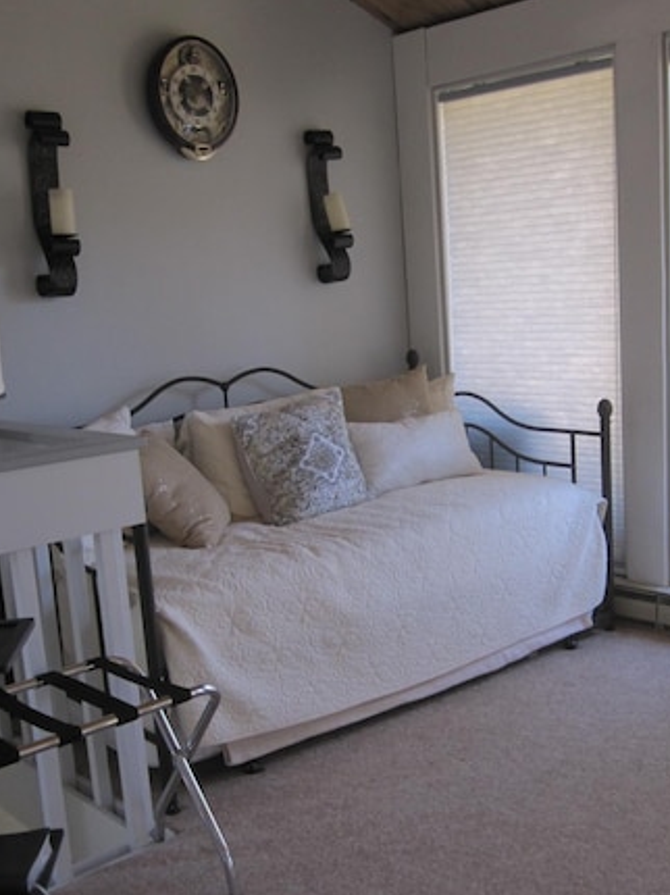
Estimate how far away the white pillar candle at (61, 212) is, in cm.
337.1
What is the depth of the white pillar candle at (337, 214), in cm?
412.9
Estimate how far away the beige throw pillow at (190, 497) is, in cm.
324.2
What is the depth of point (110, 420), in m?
3.400
